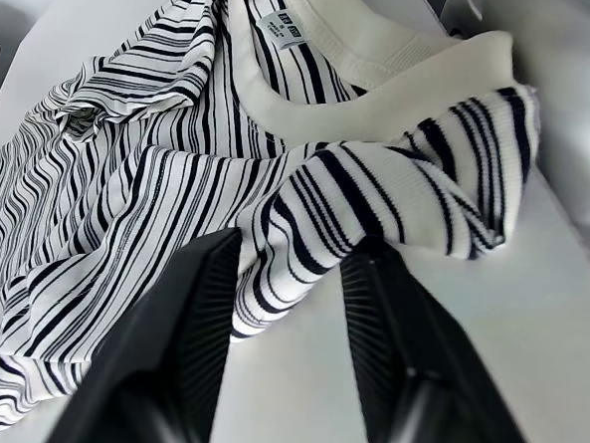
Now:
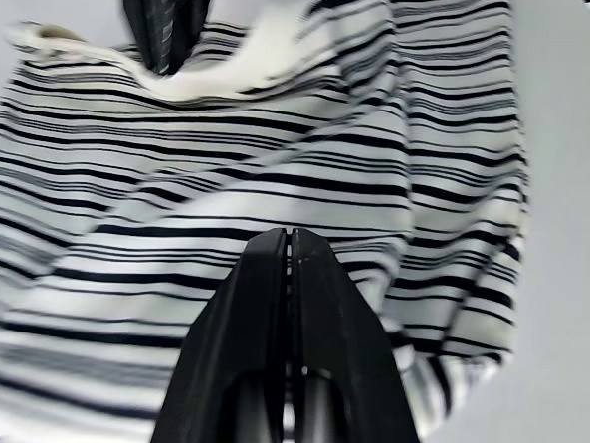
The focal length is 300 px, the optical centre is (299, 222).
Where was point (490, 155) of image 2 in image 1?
moved
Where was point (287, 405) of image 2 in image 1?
moved
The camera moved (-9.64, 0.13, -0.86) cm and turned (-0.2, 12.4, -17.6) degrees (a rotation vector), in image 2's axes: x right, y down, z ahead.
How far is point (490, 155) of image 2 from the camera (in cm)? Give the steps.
In image 1: it moved, so can't triangulate
Depth by eye: about 13.8 cm
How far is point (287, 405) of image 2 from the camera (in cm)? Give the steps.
In image 1: it moved, so can't triangulate
Depth by eye: about 6.0 cm
